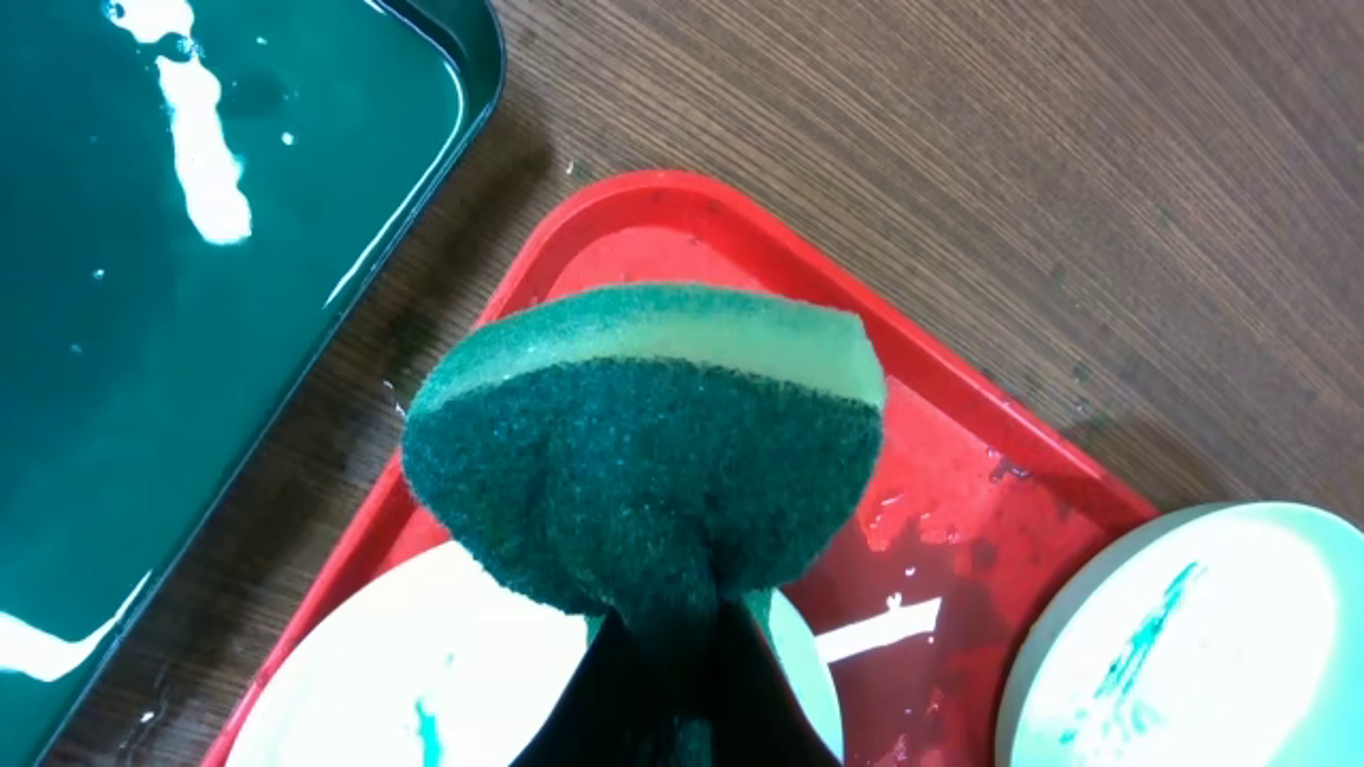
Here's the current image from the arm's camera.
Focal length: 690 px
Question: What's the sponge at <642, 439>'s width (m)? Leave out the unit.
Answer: 0.044

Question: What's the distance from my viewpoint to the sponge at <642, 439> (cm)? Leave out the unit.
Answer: 7.4

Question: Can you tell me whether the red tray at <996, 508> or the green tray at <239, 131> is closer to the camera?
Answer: green tray

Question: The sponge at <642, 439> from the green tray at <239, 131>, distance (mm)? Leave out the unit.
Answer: 173

